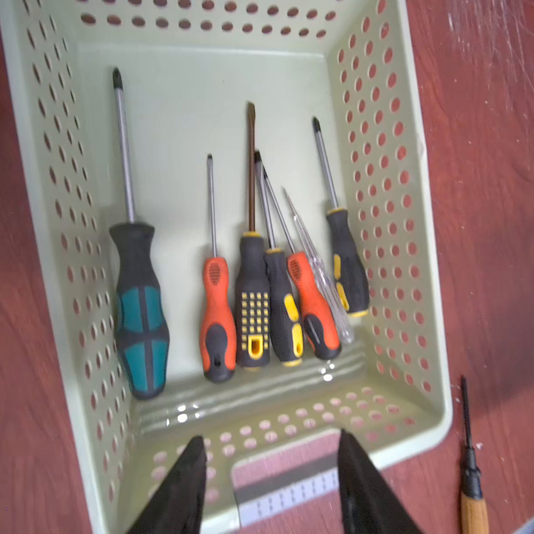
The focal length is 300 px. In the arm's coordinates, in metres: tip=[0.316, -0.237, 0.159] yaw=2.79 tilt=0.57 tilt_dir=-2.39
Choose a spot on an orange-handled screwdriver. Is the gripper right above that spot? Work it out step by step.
Orange-handled screwdriver: at (217, 338)
Going straight down, the gripper lands at: (224, 357)
Offset right in the picture ≈ -0.004 m
Offset up in the picture ≈ 0.012 m
Picture right, in the arm's axes = (cos(yaw), sin(yaw)) = (cos(2.79), sin(2.79)) = (-0.939, 0.344)
Picture up, in the arm's axes = (-sin(yaw), cos(yaw)) = (-0.344, -0.939)
Move = offset right * picture right + offset up * picture up = -0.004 * (-0.939, 0.344) + 0.012 * (-0.344, -0.939) = (0.000, -0.013) m
Target = tip + move = (0.316, -0.237) + (0.000, -0.013) = (0.316, -0.250) m
Length of the move = sqrt(0.000^2 + (-0.013)^2) = 0.013 m
Lined up (within 0.02 m)? 0.013 < 0.02, so yes
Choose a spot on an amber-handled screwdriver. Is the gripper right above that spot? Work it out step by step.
Amber-handled screwdriver: at (472, 503)
Going straight down, the gripper lands at: (224, 357)
Offset right in the picture ≈ 0.242 m
Offset up in the picture ≈ -0.153 m
Picture right, in the arm's axes = (cos(yaw), sin(yaw)) = (cos(2.79), sin(2.79)) = (-0.939, 0.344)
Picture up, in the arm's axes = (-sin(yaw), cos(yaw)) = (-0.344, -0.939)
Move = offset right * picture right + offset up * picture up = 0.242 * (-0.939, 0.344) + (-0.153) * (-0.344, -0.939) = (-0.175, 0.227) m
Target = tip + move = (0.316, -0.237) + (-0.175, 0.227) = (0.141, -0.010) m
Length of the move = sqrt((-0.175)^2 + 0.227^2) = 0.287 m
Lined up (within 0.02 m)? 0.287 >= 0.02, so no
